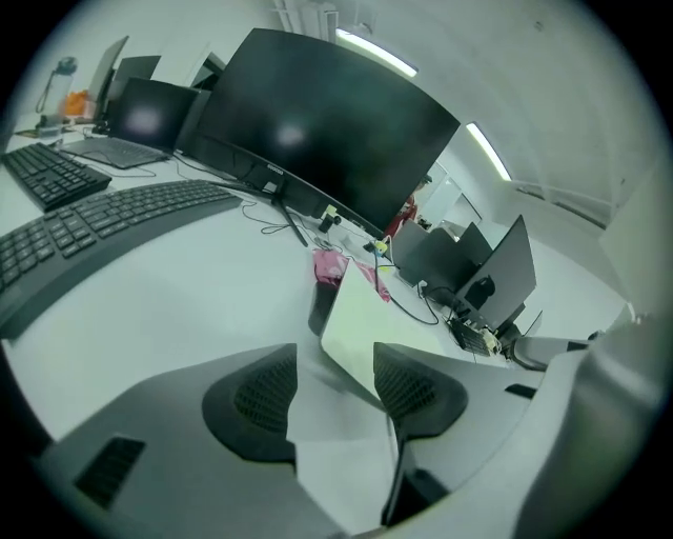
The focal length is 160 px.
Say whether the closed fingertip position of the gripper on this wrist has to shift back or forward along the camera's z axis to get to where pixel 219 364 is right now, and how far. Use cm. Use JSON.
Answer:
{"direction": "back", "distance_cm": 6.1}

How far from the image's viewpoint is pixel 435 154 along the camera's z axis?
0.976 ft

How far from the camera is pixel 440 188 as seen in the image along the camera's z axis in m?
2.85

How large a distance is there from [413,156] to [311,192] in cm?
26.0

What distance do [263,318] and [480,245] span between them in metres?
1.18

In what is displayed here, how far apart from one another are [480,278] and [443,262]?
15.5 centimetres

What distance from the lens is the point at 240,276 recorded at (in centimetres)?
18.7

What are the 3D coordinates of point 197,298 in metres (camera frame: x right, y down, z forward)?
(-0.139, 0.032, 0.129)

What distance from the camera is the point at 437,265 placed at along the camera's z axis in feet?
1.91

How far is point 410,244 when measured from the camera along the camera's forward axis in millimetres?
723

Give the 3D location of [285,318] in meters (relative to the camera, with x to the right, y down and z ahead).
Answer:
(-0.059, 0.061, 0.178)

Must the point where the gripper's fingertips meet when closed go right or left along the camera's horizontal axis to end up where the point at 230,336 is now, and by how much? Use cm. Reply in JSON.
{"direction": "left", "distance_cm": 10.4}

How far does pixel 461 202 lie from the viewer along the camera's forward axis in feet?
9.83

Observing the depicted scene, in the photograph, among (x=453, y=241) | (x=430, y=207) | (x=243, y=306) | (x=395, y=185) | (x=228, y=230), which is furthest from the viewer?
(x=430, y=207)

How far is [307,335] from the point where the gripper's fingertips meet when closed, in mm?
81

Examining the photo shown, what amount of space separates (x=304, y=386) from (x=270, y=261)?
7.36 inches

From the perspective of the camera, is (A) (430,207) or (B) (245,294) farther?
(A) (430,207)

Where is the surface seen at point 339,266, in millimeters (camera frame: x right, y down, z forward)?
(7, 1, 305)

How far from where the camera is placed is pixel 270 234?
315 millimetres

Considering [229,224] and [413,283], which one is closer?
[229,224]

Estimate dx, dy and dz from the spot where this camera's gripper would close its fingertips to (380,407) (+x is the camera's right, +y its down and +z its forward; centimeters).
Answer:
(4.2, 10.4, 3.0)

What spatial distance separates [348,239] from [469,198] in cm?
414.6

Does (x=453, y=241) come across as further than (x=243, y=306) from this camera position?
Yes

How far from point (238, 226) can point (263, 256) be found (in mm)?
89

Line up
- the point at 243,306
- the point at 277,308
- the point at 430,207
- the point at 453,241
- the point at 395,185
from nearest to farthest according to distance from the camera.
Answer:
the point at 243,306
the point at 277,308
the point at 395,185
the point at 453,241
the point at 430,207

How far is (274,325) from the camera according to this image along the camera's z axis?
0.16 meters

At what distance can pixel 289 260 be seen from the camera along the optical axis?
28.0 centimetres
